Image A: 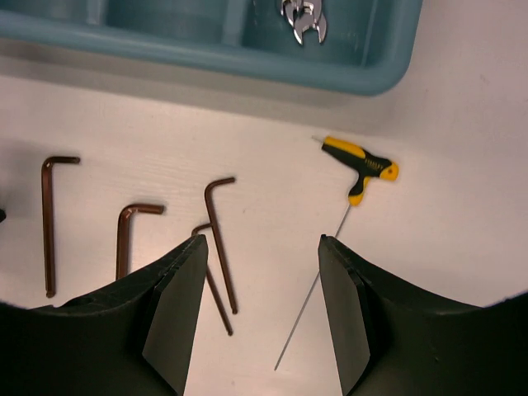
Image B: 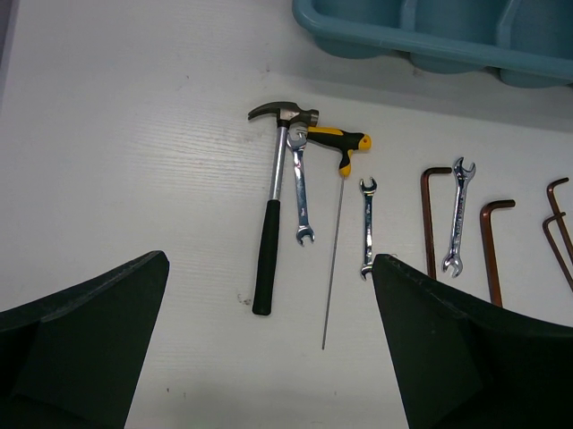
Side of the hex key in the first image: left.
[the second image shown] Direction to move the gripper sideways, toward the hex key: right.
